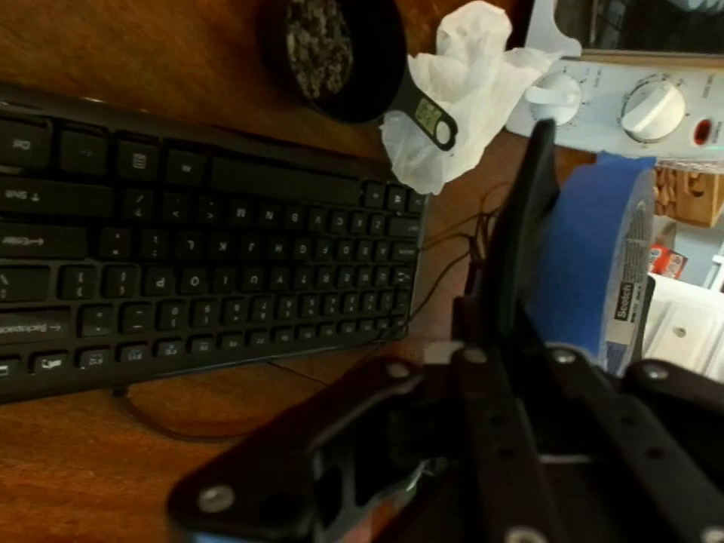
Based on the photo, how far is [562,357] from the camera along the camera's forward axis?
125 millimetres

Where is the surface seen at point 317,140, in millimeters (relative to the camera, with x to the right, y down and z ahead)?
(-28, -83, 353)

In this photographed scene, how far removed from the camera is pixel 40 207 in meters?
0.238

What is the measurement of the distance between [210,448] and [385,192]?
0.208 meters

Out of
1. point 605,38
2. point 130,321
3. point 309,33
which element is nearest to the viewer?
point 130,321

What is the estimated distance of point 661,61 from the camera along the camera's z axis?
0.373 metres

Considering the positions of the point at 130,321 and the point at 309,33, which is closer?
the point at 130,321

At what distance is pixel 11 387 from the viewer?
0.809 feet

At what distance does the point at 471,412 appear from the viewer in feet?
0.319

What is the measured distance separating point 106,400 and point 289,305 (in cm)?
11.2

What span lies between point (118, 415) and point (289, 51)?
216 millimetres

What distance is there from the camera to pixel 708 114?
356 mm

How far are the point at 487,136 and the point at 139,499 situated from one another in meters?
0.336

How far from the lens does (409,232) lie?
416mm

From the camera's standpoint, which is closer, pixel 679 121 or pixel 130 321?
pixel 130 321

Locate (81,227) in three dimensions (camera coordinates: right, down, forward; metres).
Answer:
(-0.124, -0.020, 0.251)

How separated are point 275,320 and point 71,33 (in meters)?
0.182

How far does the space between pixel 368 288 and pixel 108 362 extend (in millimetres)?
183

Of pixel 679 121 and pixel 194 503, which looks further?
pixel 679 121

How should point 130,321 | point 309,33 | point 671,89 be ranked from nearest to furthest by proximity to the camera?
point 130,321 < point 309,33 < point 671,89

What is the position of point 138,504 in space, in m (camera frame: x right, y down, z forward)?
(-0.133, 0.139, 0.337)

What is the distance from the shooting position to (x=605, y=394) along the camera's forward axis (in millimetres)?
103

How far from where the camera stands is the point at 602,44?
0.418 m
